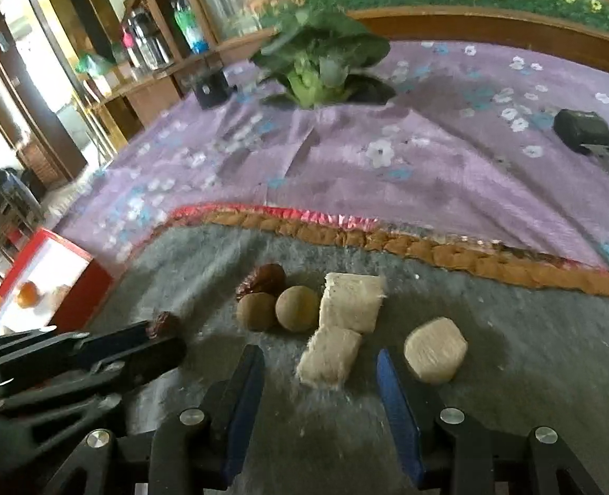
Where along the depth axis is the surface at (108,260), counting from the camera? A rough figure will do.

11in.

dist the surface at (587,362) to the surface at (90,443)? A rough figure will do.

8in.

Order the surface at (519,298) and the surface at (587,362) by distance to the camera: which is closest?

The surface at (587,362).

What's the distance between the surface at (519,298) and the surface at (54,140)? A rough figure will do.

161in.

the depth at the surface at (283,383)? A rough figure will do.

6in.

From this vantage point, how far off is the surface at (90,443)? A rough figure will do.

2in.

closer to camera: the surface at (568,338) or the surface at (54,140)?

The surface at (568,338).

